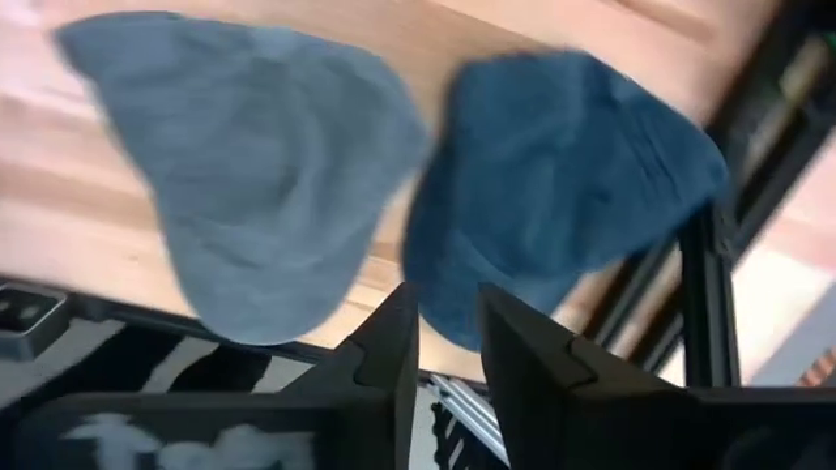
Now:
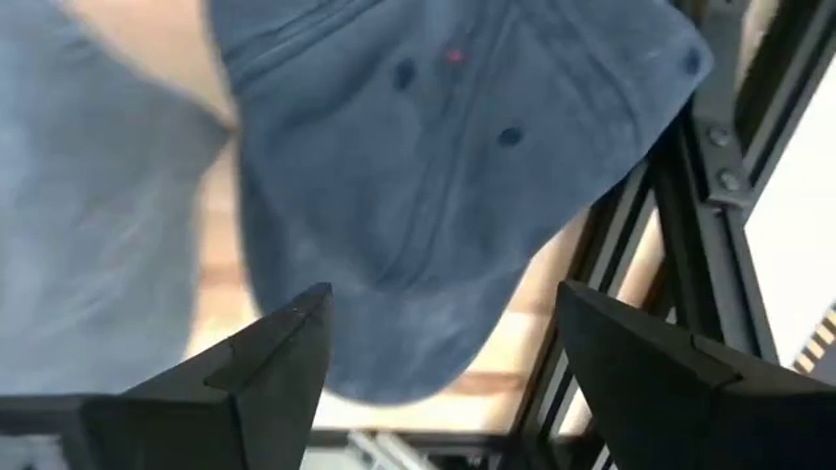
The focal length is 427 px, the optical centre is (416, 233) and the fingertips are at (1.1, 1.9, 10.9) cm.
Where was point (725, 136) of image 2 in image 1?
[729, 216]
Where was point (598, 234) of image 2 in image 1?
[629, 274]
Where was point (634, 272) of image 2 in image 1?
[655, 295]
